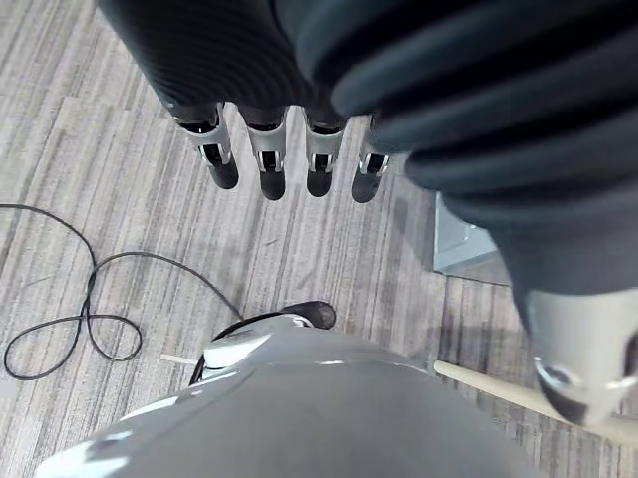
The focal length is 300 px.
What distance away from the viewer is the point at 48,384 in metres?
0.514

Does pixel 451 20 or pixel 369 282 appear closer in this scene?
pixel 451 20

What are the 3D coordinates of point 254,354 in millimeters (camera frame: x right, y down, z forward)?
(-54, 79, 225)

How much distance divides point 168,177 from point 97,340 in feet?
1.075

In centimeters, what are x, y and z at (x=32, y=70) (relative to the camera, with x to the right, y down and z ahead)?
(-63.9, -38.6, 64.3)

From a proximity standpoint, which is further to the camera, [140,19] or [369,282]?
[369,282]

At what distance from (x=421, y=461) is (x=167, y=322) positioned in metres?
0.550

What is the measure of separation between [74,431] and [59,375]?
0.317 ft

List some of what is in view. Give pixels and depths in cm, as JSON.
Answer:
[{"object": "floor", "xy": [99, 148], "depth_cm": 61.5}]

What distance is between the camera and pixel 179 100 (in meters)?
0.087

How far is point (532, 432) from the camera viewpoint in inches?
22.47

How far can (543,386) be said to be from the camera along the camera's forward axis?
0.286 ft

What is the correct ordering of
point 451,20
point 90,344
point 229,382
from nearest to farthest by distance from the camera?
1. point 451,20
2. point 229,382
3. point 90,344

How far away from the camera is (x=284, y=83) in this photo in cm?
8.0

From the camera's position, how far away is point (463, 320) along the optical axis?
0.602m

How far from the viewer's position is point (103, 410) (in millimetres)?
512

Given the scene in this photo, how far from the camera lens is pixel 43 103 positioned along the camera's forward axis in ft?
2.061

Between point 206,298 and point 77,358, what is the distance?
9.31 inches
